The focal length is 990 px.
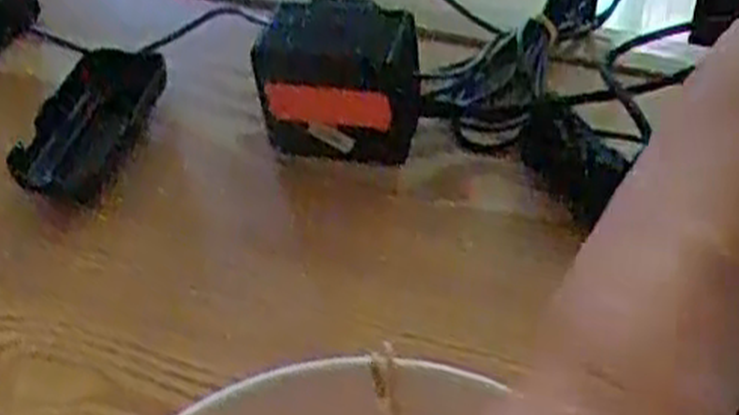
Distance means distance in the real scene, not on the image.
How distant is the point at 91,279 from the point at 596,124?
0.267 metres

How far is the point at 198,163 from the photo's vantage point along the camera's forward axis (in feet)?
1.863

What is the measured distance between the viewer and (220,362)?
1.474 feet

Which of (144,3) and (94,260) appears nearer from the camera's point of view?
(94,260)

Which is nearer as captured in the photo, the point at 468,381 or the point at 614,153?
the point at 468,381

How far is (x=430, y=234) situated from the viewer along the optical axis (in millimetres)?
511

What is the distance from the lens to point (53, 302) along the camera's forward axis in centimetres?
48.8

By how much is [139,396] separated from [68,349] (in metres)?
0.047

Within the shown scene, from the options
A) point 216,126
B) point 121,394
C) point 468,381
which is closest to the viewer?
point 468,381

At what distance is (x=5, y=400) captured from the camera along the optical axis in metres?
0.446

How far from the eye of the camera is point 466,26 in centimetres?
59.7

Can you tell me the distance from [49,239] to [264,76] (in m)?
0.142

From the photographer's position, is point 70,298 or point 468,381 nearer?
point 468,381

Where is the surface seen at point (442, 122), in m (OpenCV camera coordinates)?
(0.039, -0.046, 0.534)

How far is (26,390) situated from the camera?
17.74 inches

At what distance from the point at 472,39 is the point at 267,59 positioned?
139 mm

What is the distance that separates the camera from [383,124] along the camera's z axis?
0.513m

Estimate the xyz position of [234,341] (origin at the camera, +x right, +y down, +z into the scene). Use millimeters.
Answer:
(-62, 62, 460)

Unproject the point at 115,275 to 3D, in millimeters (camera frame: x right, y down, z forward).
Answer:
(-129, 34, 505)

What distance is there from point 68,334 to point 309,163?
155 millimetres

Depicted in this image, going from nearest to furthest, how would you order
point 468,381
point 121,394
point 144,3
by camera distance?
point 468,381 → point 121,394 → point 144,3

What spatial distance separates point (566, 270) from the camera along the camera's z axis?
477 mm

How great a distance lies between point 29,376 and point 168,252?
0.326 feet
